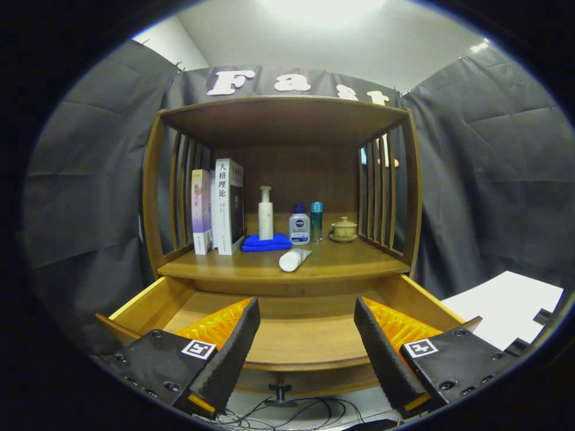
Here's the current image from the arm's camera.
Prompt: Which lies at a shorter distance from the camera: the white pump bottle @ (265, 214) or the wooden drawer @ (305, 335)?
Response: wooden drawer

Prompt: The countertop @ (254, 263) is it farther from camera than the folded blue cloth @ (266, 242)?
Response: no

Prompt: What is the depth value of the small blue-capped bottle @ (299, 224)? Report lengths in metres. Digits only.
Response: 0.563

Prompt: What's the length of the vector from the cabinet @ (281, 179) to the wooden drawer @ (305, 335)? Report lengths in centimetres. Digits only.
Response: 54.7

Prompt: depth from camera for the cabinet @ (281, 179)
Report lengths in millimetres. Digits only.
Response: 671

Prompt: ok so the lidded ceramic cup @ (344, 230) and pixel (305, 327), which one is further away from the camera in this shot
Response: lidded ceramic cup @ (344, 230)

